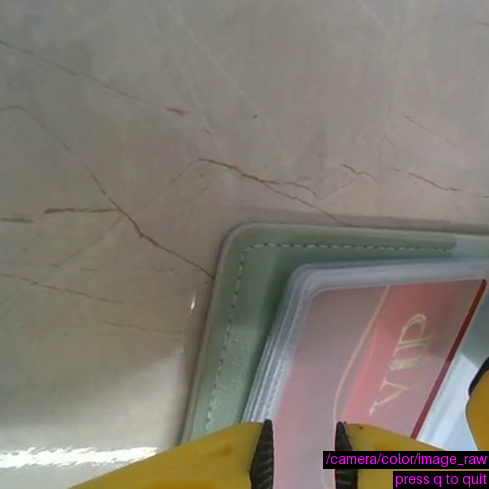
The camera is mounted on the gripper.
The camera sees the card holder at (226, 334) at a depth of 10.1 centimetres.
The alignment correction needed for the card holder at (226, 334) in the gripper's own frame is 1.5 centimetres to the left and 1.4 centimetres up.
